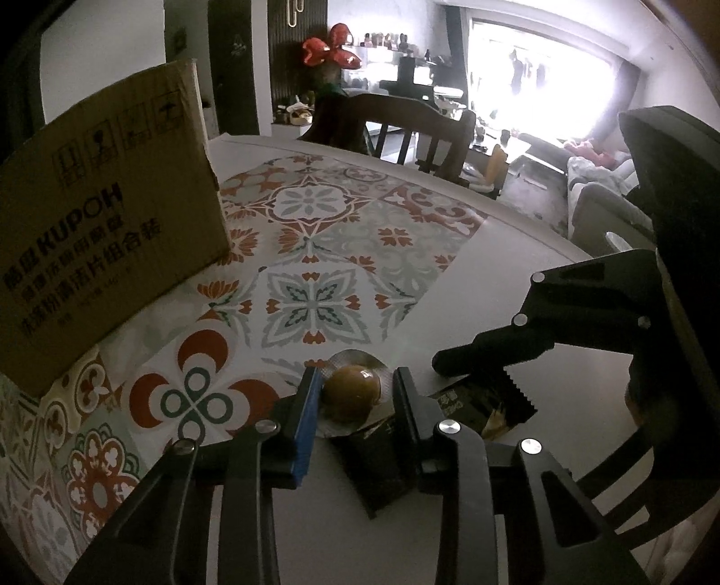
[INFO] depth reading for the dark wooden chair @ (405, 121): 17.0 in
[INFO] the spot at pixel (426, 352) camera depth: 5.7 in
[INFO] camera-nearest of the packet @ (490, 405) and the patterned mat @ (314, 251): the packet
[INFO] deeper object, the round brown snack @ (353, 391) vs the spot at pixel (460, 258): the spot at pixel (460, 258)
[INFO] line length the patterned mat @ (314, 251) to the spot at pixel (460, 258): 4.3 in
